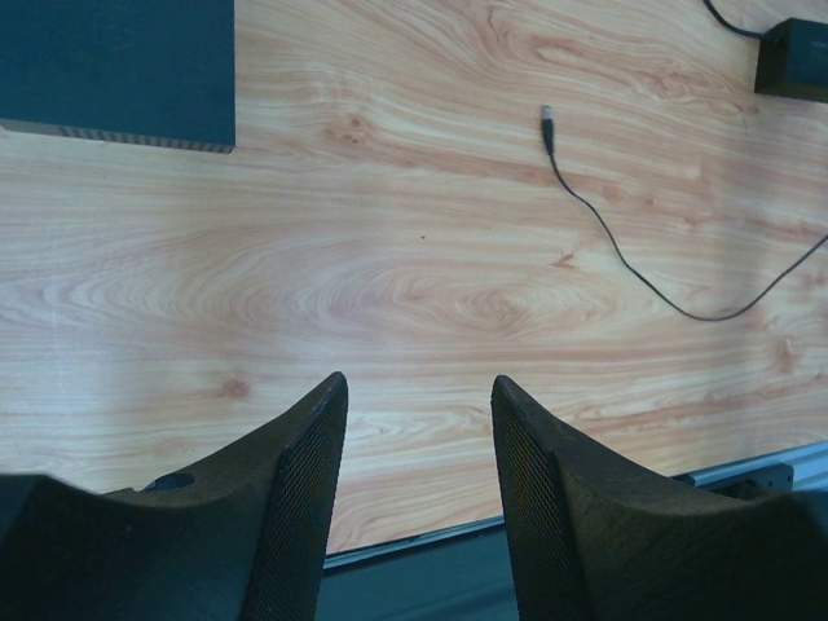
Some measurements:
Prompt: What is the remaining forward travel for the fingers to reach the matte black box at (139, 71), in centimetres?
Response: 15.7

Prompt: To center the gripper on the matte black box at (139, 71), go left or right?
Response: left

